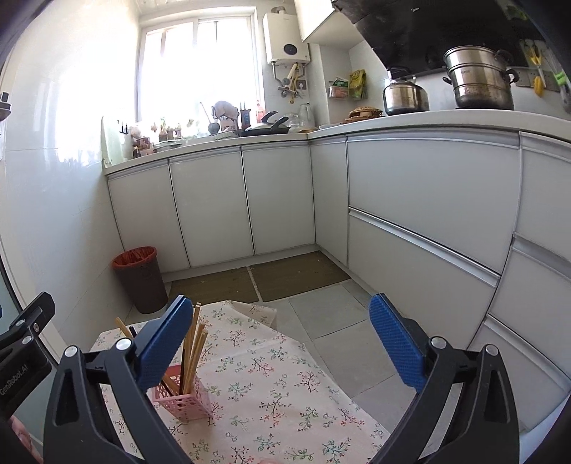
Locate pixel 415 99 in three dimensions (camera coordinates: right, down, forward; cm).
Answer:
(58.0, -59.5, 68.6)

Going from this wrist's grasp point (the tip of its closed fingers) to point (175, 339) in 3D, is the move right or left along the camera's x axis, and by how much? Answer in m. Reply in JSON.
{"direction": "left", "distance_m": 0.050}

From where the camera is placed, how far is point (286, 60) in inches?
53.47

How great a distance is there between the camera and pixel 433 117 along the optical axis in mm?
409

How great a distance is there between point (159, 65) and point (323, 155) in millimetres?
1657

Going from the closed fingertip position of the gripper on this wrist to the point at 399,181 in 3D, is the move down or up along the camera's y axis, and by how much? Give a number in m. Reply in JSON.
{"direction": "up", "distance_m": 0.216}

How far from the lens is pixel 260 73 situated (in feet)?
4.78

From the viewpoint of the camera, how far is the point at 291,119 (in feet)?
4.92

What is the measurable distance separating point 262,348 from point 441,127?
718 millimetres

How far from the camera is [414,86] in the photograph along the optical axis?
0.67m

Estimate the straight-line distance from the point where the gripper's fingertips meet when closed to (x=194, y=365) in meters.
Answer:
0.23

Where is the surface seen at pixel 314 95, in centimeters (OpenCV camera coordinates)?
(26.3, -113.4, 150.9)

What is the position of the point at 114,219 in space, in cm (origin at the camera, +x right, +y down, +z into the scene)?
(-96.6, -9.7, 100.1)

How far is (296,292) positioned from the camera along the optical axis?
109.6 centimetres

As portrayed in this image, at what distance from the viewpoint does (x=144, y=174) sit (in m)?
1.00

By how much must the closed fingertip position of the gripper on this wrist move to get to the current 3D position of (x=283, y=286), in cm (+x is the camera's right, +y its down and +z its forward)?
(0.9, 23.0, 102.8)

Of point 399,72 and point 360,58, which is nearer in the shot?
point 399,72

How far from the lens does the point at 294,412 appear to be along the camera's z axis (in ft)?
0.98

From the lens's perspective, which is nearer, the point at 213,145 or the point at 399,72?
the point at 399,72

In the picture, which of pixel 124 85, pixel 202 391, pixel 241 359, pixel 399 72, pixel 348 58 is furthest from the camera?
pixel 348 58

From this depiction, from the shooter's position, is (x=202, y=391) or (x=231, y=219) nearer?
(x=202, y=391)

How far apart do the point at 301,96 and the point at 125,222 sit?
1618mm

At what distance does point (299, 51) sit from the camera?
4.310 ft

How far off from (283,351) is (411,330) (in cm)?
43.6

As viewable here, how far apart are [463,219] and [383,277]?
0.45 m

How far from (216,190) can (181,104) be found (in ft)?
3.31

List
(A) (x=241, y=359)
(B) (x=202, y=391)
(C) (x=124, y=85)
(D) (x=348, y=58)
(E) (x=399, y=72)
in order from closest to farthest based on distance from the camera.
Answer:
(B) (x=202, y=391), (A) (x=241, y=359), (E) (x=399, y=72), (C) (x=124, y=85), (D) (x=348, y=58)
